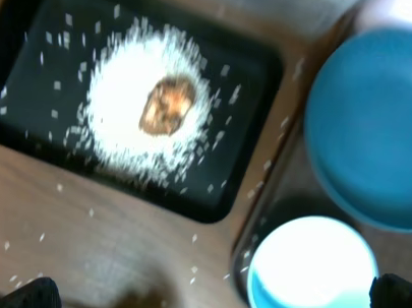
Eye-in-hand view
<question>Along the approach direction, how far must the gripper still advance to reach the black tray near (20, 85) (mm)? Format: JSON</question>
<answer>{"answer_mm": 273}</answer>
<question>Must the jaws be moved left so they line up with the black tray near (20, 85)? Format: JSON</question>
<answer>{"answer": true}</answer>
